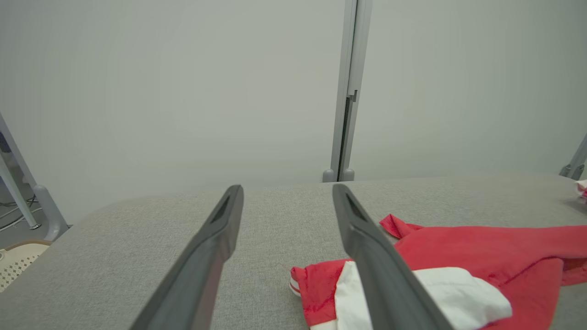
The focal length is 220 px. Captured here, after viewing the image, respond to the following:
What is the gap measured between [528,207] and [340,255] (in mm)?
355

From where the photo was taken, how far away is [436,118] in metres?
0.748

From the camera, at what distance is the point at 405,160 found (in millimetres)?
814

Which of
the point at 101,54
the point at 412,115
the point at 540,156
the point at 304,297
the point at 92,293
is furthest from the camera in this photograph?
the point at 540,156

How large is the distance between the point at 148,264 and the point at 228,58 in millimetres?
538

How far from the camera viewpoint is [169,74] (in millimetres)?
603

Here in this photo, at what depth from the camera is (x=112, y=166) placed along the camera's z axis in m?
0.699

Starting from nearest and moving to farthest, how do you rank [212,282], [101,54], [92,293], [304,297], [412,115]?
1. [212,282]
2. [304,297]
3. [92,293]
4. [101,54]
5. [412,115]

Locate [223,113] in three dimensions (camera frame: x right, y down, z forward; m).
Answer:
(-0.210, -0.181, 0.667)

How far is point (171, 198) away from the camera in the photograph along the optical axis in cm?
42.1

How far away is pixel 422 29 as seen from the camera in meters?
0.618

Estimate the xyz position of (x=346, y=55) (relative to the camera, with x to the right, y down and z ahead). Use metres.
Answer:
(0.149, -0.339, 0.636)

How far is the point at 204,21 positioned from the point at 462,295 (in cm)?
71.5

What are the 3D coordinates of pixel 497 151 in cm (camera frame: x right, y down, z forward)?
(77.4, -8.8, 83.4)

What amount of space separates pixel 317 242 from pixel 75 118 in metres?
0.774

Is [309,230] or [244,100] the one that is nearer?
[309,230]

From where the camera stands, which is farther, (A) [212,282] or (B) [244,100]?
(B) [244,100]

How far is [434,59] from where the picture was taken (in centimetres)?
66.0

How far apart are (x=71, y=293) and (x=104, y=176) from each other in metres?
0.614

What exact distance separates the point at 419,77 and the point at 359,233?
771 mm

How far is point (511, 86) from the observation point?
2.360 feet

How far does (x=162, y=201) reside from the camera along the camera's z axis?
0.416 meters

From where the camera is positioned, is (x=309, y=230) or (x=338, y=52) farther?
(x=338, y=52)
